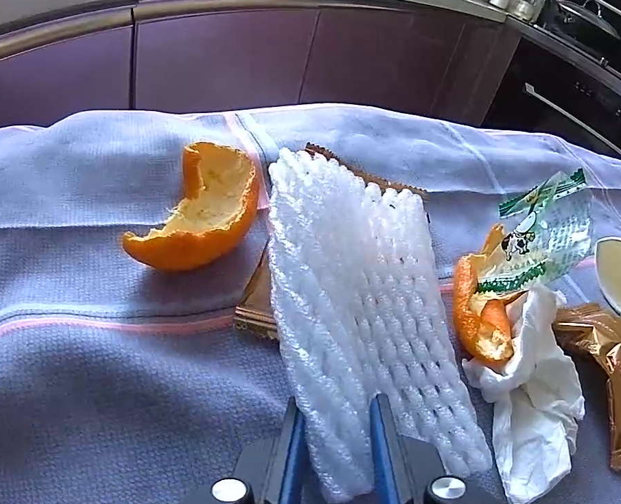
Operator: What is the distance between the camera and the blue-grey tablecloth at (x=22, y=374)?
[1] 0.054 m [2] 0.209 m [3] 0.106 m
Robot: 3
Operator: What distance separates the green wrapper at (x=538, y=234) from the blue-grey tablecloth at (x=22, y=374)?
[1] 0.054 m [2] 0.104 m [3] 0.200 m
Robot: 3
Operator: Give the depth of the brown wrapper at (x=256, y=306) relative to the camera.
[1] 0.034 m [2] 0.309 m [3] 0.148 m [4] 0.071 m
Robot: 3
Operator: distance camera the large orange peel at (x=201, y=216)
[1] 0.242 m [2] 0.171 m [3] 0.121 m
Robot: 2
